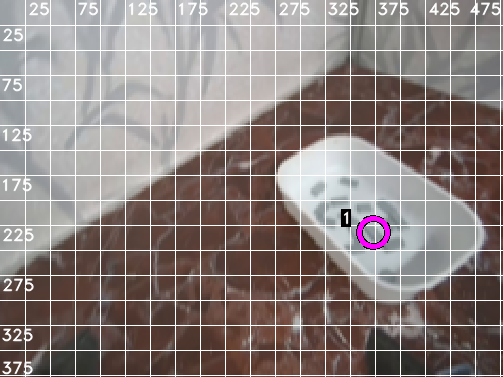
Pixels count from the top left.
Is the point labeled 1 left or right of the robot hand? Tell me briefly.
Should be right.
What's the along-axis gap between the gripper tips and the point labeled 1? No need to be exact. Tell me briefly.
27 cm ahead.
